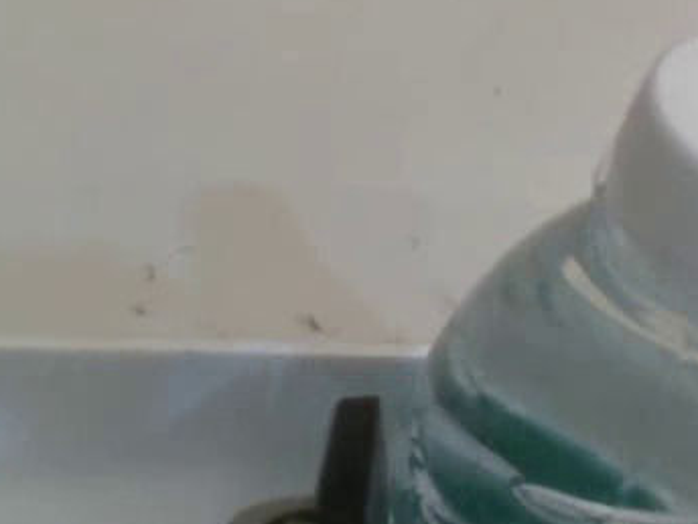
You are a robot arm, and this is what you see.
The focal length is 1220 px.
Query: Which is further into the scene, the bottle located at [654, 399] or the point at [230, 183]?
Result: the point at [230, 183]
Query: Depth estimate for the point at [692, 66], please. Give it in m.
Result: 0.142 meters
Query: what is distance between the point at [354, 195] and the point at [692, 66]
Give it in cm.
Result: 24.6 centimeters
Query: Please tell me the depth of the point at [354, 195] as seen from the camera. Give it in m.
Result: 0.385 meters
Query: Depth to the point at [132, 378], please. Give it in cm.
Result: 24.1 centimeters
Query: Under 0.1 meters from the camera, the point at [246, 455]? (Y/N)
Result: N
